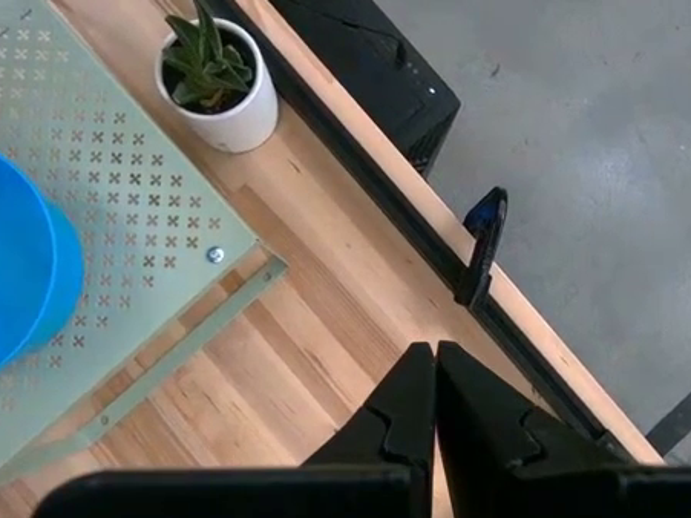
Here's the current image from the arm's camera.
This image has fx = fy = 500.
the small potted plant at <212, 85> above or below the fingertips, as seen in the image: Above.
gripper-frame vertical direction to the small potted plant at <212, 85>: Up.
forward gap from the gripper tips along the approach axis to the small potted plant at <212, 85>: 28 centimetres.
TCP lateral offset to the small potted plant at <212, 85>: 14 centimetres left.
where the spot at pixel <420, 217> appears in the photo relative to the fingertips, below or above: Above.
